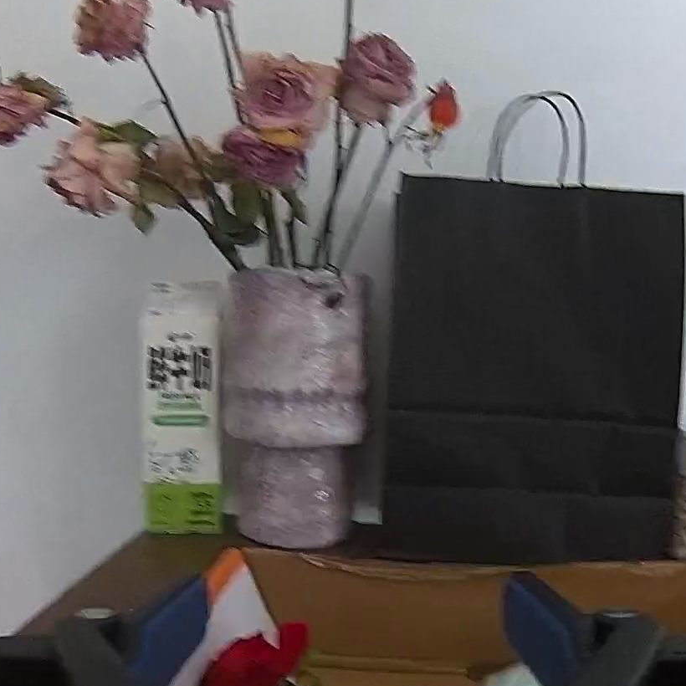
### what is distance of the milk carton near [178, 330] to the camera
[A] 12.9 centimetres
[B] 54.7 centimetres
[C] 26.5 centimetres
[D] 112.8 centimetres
B

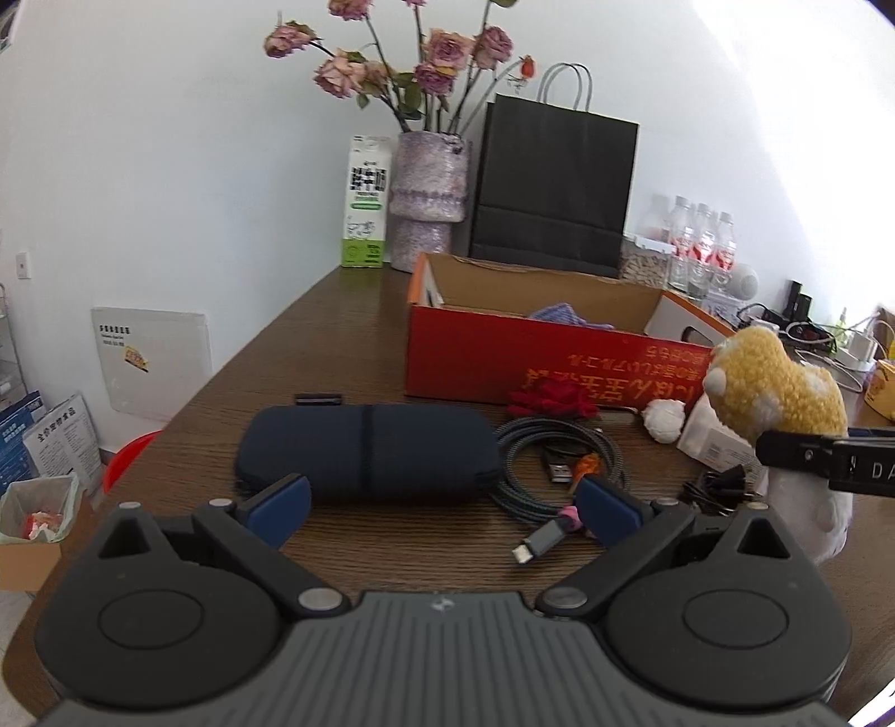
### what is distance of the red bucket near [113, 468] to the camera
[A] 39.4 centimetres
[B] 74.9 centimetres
B

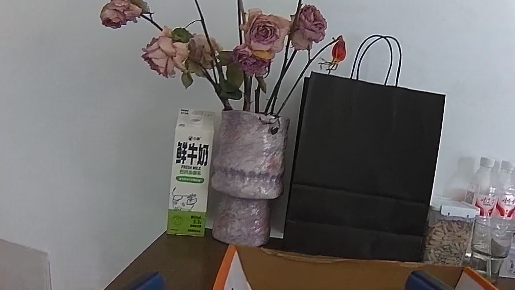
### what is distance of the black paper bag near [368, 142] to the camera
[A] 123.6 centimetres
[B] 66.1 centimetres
B

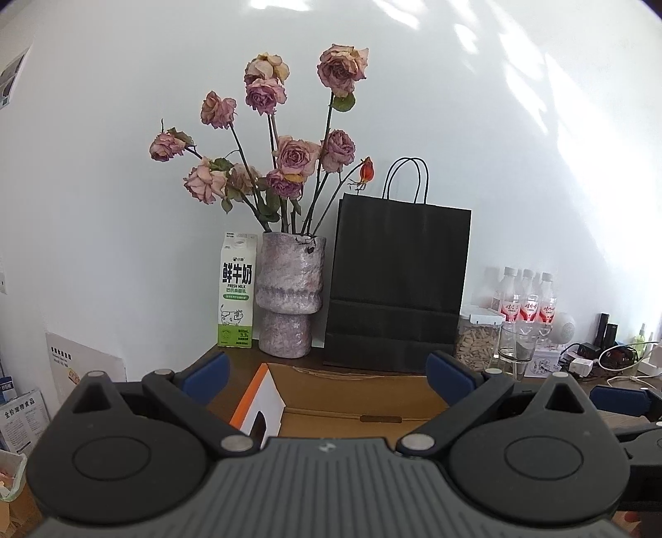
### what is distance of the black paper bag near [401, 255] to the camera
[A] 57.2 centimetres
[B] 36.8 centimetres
A

